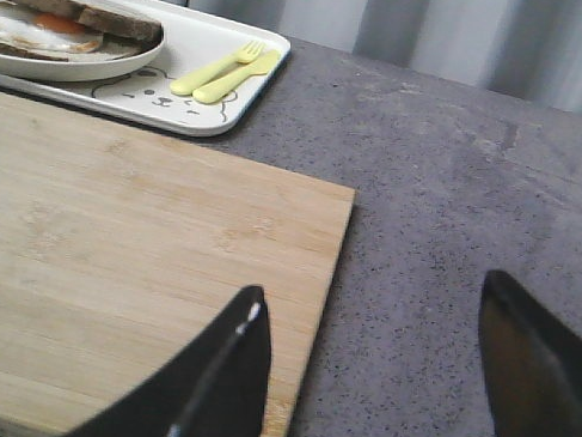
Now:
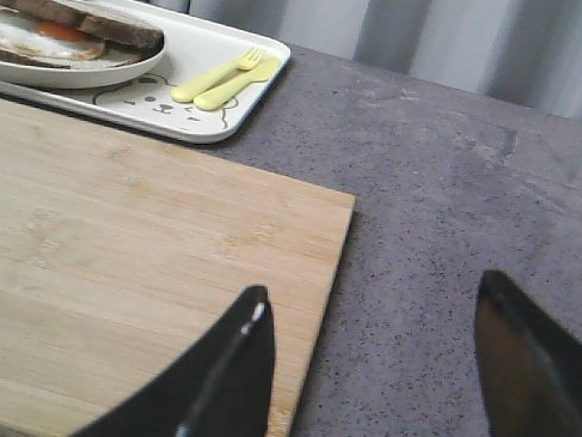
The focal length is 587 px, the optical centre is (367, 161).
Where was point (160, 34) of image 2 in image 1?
[159, 26]
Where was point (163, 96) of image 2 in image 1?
[162, 89]
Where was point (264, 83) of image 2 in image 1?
[264, 76]
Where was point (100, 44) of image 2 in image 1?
[99, 37]
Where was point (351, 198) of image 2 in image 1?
[351, 191]
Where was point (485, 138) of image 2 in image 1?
[486, 131]
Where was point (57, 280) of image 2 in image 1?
[56, 273]
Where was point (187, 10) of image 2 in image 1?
[186, 2]
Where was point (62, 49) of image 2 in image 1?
[61, 42]
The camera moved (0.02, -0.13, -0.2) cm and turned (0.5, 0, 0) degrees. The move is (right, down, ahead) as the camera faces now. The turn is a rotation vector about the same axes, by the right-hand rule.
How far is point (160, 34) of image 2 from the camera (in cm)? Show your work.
Match in image 1: (159, 26)
Lens distortion: small
Corrected for the turn = (159, 26) rotated by (-0.5, 0, 0) degrees = (159, 31)
Disparity in y = 31 - 34 = -3 px, too small to triangulate
Depth by eye ≈ 56.8 cm
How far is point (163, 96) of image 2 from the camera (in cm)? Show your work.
Match in image 1: (162, 89)
Lens distortion: small
Corrected for the turn = (162, 89) rotated by (-0.5, 0, 0) degrees = (162, 94)
Disparity in y = 94 - 96 = -2 px, too small to triangulate
Depth by eye ≈ 54.8 cm
